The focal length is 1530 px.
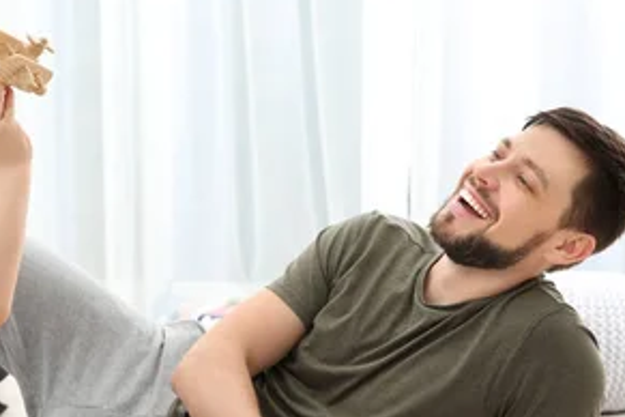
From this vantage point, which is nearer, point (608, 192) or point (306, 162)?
point (608, 192)

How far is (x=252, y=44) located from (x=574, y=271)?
1202mm

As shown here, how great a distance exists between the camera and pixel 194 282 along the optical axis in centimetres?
435

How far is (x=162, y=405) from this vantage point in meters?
1.91

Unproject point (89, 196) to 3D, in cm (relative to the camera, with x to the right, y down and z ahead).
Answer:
(-66, -4, 452)

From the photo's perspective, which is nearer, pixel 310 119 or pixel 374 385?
pixel 374 385

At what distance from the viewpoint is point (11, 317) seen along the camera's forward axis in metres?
1.93

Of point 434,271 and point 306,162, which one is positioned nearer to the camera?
point 434,271

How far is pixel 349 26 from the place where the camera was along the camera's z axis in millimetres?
4121

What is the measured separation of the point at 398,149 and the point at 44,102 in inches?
44.9

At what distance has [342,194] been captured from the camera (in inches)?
163

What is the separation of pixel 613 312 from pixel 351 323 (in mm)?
1465

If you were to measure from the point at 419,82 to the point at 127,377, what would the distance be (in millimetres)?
2195

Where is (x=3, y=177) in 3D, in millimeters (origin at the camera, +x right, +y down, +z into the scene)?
(-282, -29, 1381)

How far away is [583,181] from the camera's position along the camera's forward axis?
1.72m

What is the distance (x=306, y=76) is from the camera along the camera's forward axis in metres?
4.18

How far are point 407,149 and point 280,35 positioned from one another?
0.48 m

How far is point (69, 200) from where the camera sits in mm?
4538

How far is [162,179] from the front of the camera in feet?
14.3

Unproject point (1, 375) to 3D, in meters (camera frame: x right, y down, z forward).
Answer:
(-0.61, 0.33, 2.95)

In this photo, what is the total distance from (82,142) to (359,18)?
3.12ft
